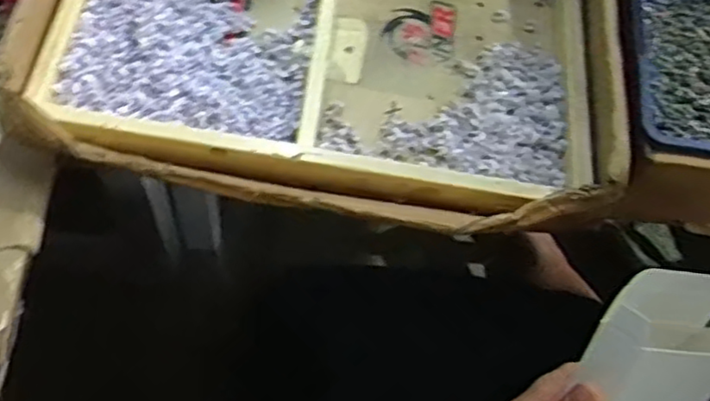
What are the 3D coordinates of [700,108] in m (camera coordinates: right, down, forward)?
(0.200, -0.055, 0.418)

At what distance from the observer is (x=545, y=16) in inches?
18.44

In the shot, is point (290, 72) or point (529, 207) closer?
point (529, 207)

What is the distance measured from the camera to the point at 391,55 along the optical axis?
44.1 centimetres

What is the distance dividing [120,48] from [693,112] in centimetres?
33.8

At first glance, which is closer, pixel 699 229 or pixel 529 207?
pixel 529 207

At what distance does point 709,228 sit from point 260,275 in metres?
0.595

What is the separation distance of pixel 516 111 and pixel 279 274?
0.537 m

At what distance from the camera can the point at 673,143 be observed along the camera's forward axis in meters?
0.380

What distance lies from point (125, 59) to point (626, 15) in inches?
11.67

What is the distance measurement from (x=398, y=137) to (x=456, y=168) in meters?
0.038

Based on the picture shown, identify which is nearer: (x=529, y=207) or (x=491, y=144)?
(x=529, y=207)

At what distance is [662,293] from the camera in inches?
13.16

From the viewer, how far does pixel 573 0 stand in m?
0.458

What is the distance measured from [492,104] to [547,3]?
0.101 meters

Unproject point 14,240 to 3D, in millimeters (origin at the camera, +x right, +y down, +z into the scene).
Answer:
(-188, 22, 366)

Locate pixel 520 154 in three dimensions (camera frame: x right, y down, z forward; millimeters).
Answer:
(97, -28, 415)

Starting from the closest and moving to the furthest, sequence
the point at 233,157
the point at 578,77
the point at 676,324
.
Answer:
the point at 676,324, the point at 233,157, the point at 578,77

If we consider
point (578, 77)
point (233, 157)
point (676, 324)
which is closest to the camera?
point (676, 324)

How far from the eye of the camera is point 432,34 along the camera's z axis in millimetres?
454

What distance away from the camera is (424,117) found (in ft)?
1.386

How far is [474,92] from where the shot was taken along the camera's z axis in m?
0.432

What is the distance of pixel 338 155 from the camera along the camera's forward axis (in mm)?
387
